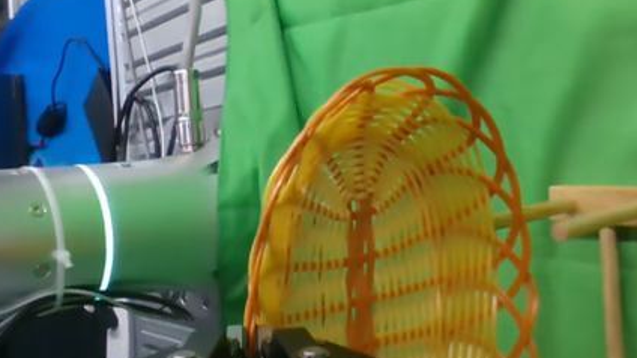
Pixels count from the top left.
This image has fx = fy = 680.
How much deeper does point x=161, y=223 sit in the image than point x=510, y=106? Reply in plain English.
The depth of point x=161, y=223 minus the depth of point x=510, y=106 comes out to 0.135 m.
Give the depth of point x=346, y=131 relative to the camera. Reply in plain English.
Point x=346, y=131 has a depth from the camera of 0.240 m.
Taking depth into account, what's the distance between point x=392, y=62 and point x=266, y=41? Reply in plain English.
Point x=392, y=62 and point x=266, y=41 are 0.147 m apart.
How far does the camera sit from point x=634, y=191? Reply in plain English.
As far as I can tell, point x=634, y=191 is 0.393 m from the camera.
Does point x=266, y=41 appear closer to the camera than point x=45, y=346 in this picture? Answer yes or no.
yes
